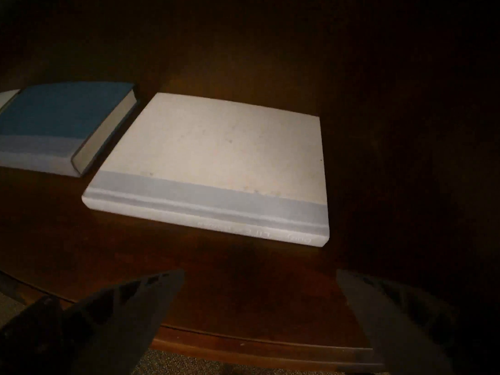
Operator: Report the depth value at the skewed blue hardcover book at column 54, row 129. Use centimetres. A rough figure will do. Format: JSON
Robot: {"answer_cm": 22}
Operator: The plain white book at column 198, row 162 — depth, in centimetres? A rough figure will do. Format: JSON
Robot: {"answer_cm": 23}
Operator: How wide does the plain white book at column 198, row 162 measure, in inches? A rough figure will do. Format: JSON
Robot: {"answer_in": 9}
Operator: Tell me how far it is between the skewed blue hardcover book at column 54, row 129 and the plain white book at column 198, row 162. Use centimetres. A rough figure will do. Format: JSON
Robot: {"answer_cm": 19}
